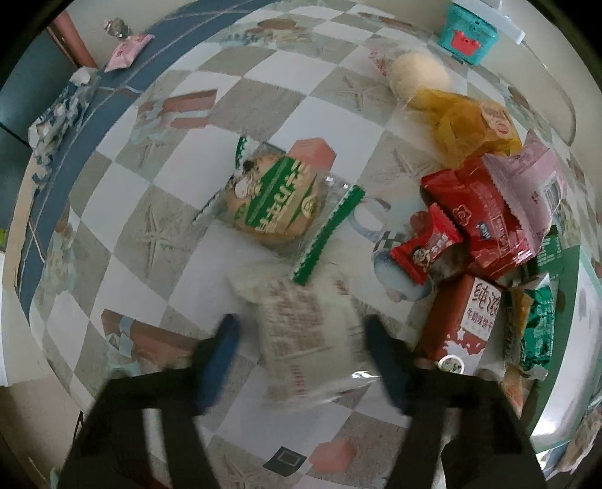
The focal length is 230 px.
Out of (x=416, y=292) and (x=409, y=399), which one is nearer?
(x=409, y=399)

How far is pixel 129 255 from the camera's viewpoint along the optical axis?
0.130 metres

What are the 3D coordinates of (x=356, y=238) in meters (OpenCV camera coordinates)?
(0.033, -0.012, 0.132)

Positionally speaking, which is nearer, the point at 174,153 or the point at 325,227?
the point at 325,227

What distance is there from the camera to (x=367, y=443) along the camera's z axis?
11.0 cm

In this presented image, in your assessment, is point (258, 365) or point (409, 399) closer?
point (409, 399)

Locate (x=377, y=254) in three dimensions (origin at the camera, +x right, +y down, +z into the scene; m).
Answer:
(0.046, -0.002, 0.131)

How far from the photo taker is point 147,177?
0.140m

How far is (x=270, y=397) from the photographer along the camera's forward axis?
4.59 inches

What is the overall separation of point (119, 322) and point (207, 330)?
2.90 inches

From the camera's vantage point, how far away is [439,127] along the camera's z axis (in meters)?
0.127

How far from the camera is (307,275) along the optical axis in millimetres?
115

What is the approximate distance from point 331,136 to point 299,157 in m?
0.029

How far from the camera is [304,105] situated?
0.488ft

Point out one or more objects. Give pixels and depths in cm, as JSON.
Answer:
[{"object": "checkered table", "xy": [158, 158], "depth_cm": 14.2}, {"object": "blurred white packet", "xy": [301, 324], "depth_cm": 10.9}]

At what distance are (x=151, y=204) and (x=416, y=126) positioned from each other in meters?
0.211

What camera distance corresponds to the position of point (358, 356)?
0.105 meters

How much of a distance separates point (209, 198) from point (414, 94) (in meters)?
0.164
